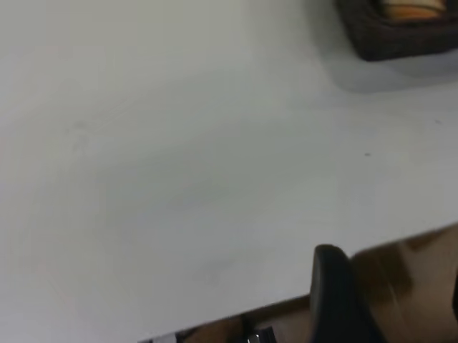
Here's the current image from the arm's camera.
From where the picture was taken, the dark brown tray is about forty-two centimetres away.
